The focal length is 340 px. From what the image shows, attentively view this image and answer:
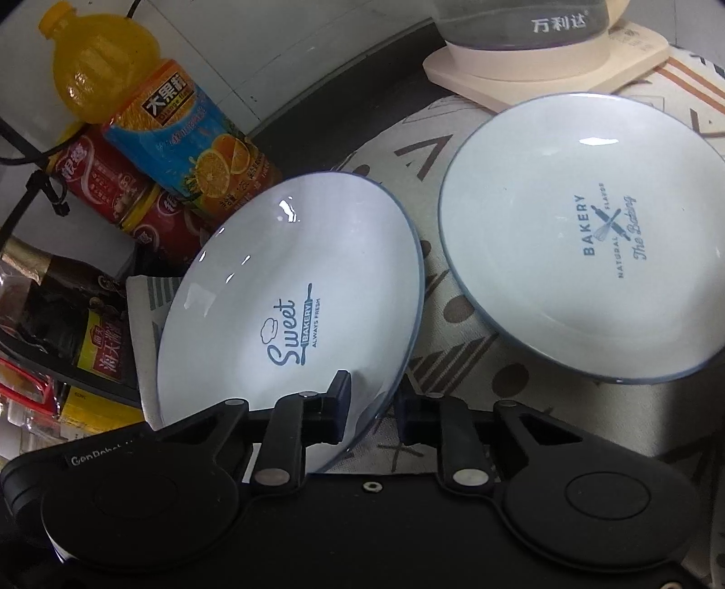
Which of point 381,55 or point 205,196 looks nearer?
point 205,196

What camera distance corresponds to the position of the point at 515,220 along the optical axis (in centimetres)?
16.1

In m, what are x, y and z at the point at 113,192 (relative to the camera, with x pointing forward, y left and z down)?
(0.210, 0.214, -0.089)

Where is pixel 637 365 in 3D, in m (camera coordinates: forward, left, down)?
(0.096, -0.099, 0.025)

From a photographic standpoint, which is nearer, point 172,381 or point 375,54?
point 172,381

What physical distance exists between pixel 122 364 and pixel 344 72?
0.318 m

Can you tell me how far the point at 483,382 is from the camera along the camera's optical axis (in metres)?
0.144

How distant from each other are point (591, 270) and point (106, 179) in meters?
0.340

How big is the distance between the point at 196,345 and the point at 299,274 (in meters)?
0.091

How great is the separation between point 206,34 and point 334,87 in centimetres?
13.6

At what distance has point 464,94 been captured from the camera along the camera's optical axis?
221 millimetres

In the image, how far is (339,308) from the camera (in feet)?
0.648

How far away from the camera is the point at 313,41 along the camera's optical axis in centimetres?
24.9

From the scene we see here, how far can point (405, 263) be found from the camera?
0.517 ft

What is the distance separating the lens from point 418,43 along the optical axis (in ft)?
0.865

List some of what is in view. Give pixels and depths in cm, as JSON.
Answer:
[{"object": "orange juice bottle", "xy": [136, 91], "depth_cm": 15.1}, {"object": "patterned cloth", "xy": [453, 340], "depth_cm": 16.0}]

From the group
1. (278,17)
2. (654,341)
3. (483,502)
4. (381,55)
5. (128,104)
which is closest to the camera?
(483,502)

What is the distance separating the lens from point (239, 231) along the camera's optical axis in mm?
233
